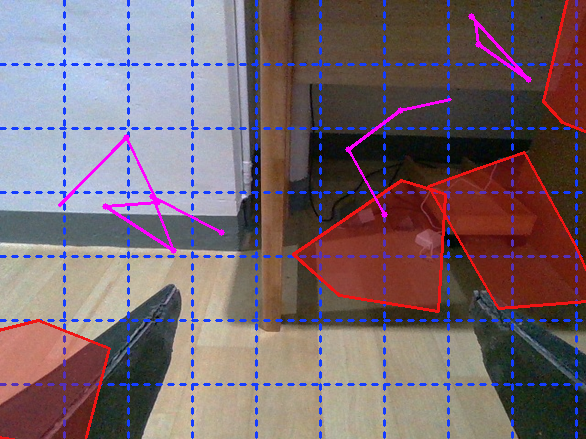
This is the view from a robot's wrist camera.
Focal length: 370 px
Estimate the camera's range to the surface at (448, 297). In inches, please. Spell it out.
thirty-four inches

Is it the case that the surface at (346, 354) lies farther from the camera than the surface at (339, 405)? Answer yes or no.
yes

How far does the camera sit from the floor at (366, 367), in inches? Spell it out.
twenty-seven inches

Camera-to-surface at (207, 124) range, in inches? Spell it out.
thirty-two inches

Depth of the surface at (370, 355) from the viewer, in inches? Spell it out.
twenty-eight inches

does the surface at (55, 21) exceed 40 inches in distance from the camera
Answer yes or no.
no

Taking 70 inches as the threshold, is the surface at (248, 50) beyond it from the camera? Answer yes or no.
no

